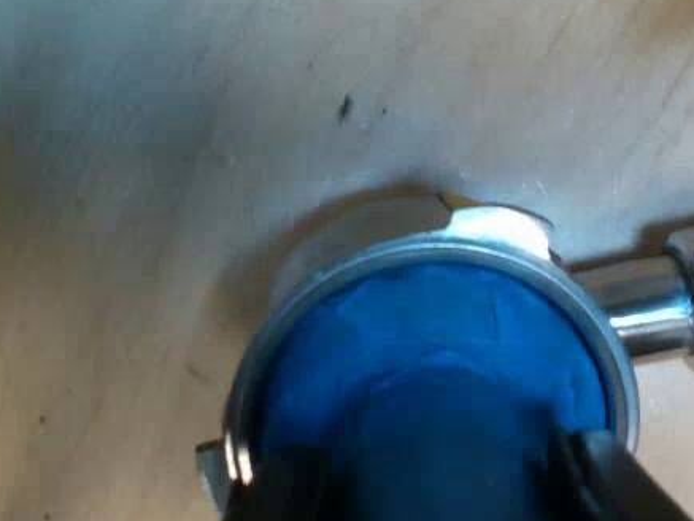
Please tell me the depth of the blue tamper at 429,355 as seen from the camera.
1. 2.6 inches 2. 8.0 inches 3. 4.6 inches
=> 3. 4.6 inches
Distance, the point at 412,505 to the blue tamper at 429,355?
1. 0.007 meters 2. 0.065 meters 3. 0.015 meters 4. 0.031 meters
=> 4. 0.031 meters
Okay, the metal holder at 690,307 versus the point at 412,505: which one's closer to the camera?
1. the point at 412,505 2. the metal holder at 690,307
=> 1. the point at 412,505
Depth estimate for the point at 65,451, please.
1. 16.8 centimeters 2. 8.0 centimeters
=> 1. 16.8 centimeters
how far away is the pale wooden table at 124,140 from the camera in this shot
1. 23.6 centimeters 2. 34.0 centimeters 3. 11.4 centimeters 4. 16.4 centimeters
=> 4. 16.4 centimeters
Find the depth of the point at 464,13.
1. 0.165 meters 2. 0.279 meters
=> 1. 0.165 meters
